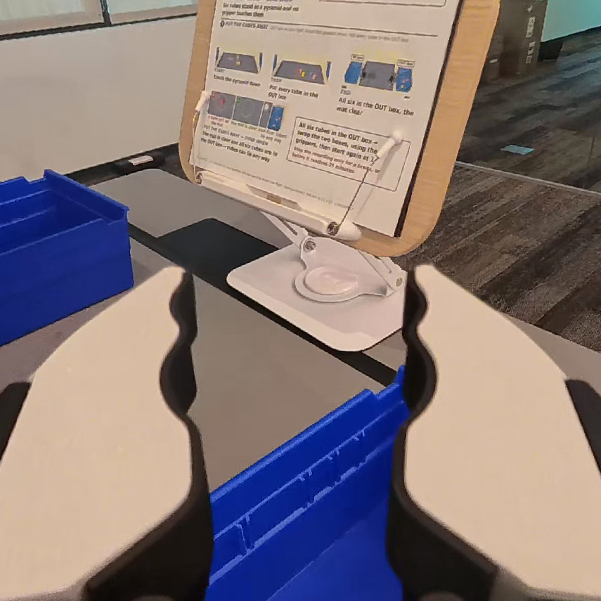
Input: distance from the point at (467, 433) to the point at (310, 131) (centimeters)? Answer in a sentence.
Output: Measured in 3D, the distance from the point at (467, 433) to the point at (310, 131) is 45.9 centimetres.
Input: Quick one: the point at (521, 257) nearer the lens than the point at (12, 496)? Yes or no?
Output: No
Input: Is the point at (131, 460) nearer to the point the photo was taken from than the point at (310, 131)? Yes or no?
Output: Yes
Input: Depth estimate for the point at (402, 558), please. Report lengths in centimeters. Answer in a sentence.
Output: The depth of the point at (402, 558) is 7.5 centimetres.
